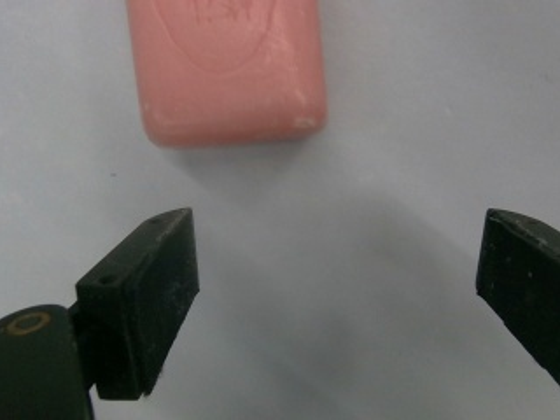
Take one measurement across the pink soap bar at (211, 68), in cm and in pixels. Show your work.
Actual size ≈ 5.0 cm
Edge pixels: (137, 75), (322, 60)
Size in pixels = √((322 − 137)² + (75 − 60)²) = 186 px
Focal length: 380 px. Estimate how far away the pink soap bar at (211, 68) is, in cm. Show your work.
Depth = focal length × actual size ÷ size in pixels = 380 × 5.0 ÷ 186 = 10.2 cm
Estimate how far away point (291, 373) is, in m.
0.138
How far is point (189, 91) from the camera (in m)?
0.101
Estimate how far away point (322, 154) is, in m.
0.129
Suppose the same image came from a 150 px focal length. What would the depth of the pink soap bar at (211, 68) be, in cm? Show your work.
Depth = focal length × actual size ÷ size in pixels = 150 × 5.0 ÷ 186 = 4.0 cm
